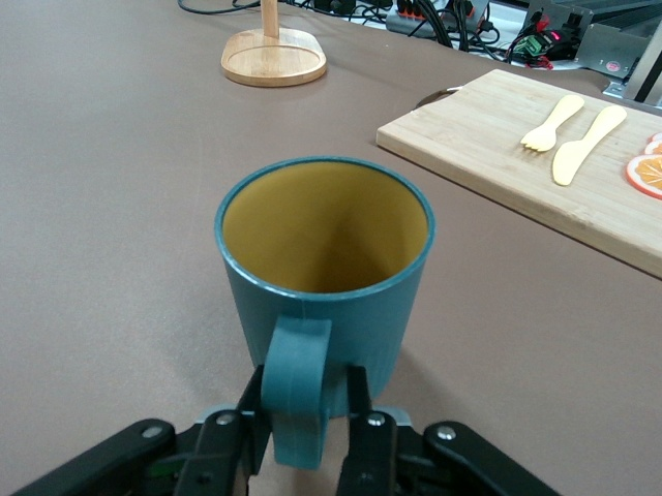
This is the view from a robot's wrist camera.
Prompt: Is `depth(the handle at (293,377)) - depth(the cup)` positive or negative?
(A) positive (B) negative
Response: B

Prompt: If a horizontal line swept down the image from its top edge, which would it touch first, the handle or the cup?
(A) the cup (B) the handle
Response: A

